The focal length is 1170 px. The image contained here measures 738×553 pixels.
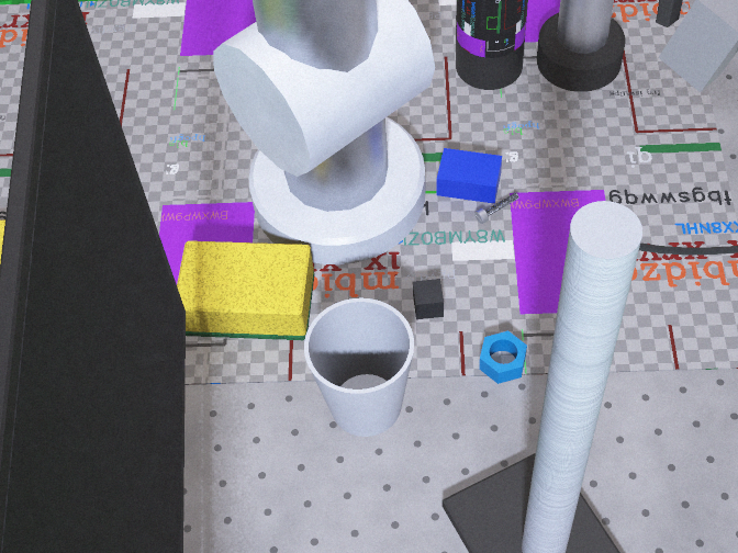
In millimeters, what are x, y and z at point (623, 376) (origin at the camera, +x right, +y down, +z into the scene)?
(189, 75, 871)

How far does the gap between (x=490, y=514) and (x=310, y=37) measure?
0.343 metres

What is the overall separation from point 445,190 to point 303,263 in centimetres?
14.7

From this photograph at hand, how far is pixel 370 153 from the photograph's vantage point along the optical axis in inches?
34.88

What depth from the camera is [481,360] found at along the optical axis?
86.6 cm

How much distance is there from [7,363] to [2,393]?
0.45 inches

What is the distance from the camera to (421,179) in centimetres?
94.0

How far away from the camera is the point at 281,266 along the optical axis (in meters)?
0.892

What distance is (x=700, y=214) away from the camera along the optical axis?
947 millimetres

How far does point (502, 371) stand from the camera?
858 millimetres

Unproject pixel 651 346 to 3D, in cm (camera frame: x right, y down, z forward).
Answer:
(21.3, 5.3, 88.3)

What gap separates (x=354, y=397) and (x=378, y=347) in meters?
0.075

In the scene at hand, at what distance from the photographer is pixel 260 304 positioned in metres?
0.874

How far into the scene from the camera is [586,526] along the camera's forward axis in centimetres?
79.3

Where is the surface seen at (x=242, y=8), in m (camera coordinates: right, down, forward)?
(-0.120, -0.253, 1.107)

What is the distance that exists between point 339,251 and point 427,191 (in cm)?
10.4

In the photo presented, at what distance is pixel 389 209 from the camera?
92.3 cm

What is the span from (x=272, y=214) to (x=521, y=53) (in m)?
0.269
